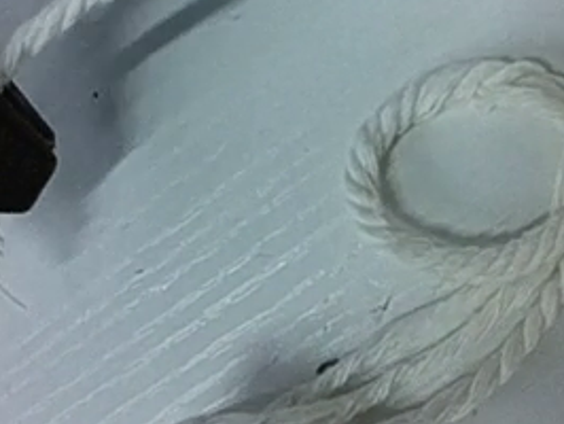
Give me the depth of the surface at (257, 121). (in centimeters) 14.5
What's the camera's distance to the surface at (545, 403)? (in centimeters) 12.2
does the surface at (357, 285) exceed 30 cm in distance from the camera No
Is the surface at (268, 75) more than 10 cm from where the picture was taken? Yes
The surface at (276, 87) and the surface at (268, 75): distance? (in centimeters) 0.3
